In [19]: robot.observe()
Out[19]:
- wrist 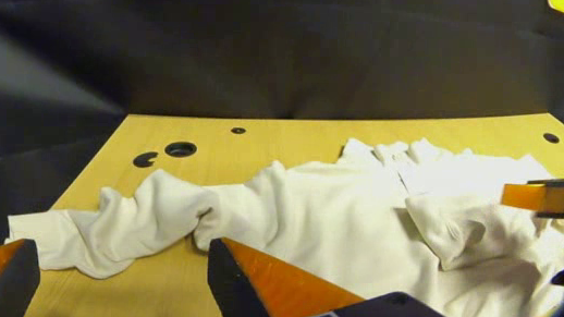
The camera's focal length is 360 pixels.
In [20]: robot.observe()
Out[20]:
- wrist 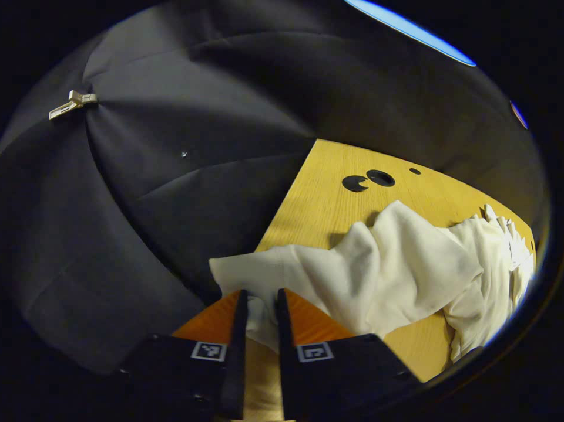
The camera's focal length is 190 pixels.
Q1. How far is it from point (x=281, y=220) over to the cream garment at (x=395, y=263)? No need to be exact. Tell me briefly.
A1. It's about 15 cm.

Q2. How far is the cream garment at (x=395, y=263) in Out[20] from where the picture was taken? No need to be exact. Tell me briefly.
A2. Roughly 16 cm from the viewpoint.

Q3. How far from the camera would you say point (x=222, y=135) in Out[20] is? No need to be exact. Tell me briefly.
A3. About 35 cm.

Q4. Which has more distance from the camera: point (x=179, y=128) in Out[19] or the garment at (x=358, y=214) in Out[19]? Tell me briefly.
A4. That would be point (x=179, y=128) in Out[19].

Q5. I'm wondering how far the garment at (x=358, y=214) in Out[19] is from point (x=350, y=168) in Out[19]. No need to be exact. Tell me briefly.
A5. That's roughly 12 cm.

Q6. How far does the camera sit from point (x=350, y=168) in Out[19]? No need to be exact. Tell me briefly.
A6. I'd say 55 cm.

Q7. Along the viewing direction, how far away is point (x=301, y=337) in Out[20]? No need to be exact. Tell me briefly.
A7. It's 7 cm away.

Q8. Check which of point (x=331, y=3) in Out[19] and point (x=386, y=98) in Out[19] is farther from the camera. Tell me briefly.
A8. Point (x=386, y=98) in Out[19] lies farther out.

